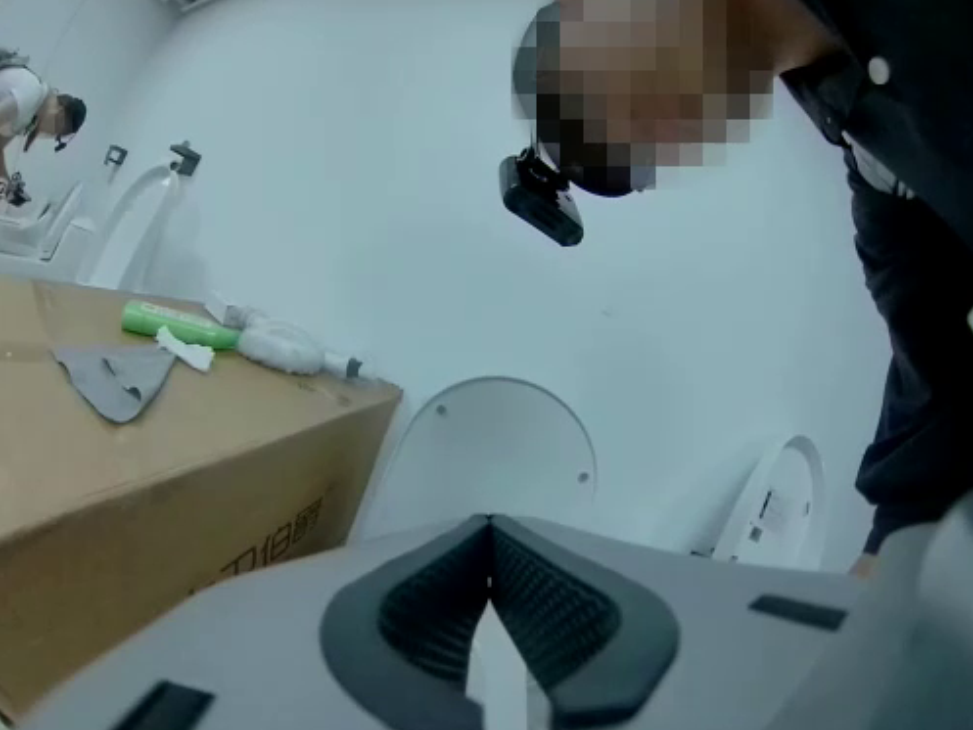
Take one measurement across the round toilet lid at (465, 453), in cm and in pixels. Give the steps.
Actual size ~ 33.0 cm
Edges: (394, 457), (592, 447)
Size in pixels = sqrt((592 - 394)**2 + (457 - 447)**2) = 198 px
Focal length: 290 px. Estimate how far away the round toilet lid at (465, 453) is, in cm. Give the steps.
Distance from the camera = focal length * actual size / size in pixels = 290 * 33.0 / 198 = 48.3 cm
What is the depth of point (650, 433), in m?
0.68
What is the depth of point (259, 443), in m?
0.29
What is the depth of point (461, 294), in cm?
70.2
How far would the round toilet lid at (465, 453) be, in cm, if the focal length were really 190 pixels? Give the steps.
Distance from the camera = focal length * actual size / size in pixels = 190 * 33.0 / 198 = 31.7 cm
